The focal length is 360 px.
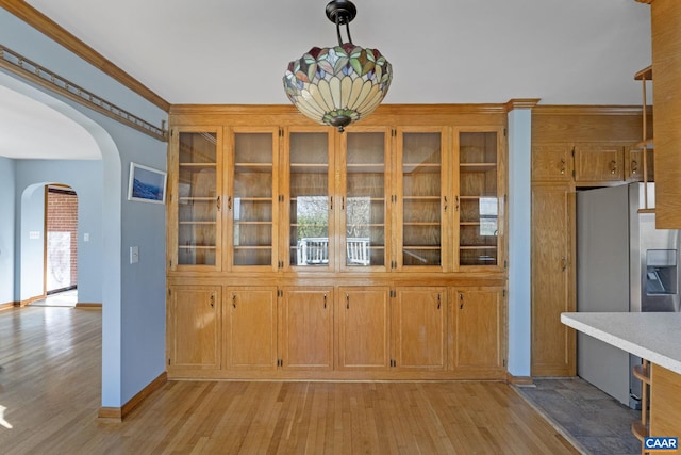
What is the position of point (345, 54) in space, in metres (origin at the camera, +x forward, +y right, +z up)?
(1.26, 0.02, 0.60)

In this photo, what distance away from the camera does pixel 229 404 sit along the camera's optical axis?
2826 mm

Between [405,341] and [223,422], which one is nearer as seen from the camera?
[223,422]

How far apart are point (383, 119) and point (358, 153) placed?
38 cm

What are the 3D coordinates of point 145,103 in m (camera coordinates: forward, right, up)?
(2.93, -1.59, 1.00)

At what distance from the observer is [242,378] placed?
128 inches

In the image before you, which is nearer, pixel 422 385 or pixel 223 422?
pixel 223 422

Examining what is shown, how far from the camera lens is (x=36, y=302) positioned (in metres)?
6.36

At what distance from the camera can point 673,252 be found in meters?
2.72

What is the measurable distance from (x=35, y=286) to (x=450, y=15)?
25.6 feet

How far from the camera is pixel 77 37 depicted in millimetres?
2131

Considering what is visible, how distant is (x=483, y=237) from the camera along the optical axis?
10.7 feet

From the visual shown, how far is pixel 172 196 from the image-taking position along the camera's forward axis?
328cm

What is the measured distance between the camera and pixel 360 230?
3.30 m

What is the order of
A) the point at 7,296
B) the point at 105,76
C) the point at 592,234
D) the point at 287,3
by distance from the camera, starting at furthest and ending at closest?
the point at 7,296, the point at 592,234, the point at 105,76, the point at 287,3

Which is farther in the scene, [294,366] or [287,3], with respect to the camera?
[294,366]

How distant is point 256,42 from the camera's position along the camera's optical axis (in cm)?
215

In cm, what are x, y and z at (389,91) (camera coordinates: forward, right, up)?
(290, 40, 109)

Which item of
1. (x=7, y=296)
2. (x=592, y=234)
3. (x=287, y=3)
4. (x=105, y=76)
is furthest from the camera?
(x=7, y=296)

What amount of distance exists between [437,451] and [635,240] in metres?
2.15

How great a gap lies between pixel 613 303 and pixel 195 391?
11.6 ft

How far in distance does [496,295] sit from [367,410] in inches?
59.2

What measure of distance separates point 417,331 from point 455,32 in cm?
235
